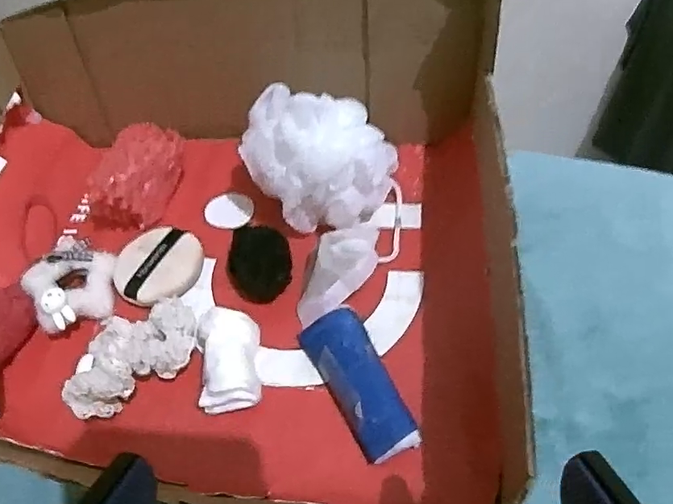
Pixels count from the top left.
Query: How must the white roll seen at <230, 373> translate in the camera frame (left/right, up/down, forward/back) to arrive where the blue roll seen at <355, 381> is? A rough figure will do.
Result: Right 6 cm, down 0 cm, forward 0 cm.
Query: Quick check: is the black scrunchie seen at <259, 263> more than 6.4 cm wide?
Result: No.
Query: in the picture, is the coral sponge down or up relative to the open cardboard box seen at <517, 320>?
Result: Up.
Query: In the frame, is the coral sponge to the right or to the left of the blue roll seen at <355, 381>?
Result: Left.
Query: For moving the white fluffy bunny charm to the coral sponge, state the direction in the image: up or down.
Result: Up.
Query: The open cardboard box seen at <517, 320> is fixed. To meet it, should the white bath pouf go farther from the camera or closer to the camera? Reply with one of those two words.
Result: Closer.
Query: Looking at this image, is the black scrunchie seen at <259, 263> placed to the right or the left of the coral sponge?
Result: Right.
